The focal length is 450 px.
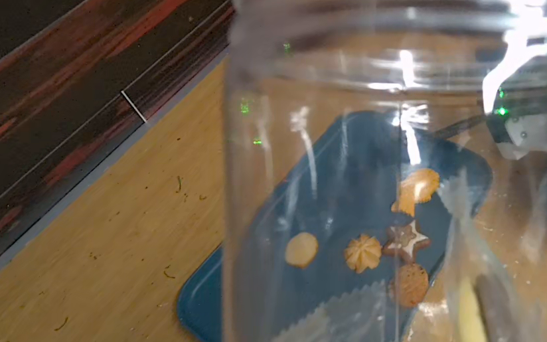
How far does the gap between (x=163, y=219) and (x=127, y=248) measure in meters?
0.044

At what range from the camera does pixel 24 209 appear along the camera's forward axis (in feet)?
2.115

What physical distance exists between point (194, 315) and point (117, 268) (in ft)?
0.388

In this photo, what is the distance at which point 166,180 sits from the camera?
622 millimetres

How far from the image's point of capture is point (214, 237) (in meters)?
0.548

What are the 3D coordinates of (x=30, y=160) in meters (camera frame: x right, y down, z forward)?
(-0.257, -0.012, 0.631)

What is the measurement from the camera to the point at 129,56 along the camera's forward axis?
0.669 m

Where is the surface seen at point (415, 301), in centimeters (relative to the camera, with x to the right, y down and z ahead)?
(2.2, 1.9, 6.7)

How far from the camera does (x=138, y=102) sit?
2.303 ft

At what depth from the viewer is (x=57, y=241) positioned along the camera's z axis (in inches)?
24.48

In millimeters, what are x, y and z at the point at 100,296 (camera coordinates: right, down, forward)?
(-166, 123, 556)

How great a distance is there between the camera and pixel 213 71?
0.720 meters

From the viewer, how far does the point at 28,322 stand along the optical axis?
1.867ft

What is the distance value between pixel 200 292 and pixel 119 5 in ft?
1.142

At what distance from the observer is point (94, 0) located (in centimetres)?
61.4
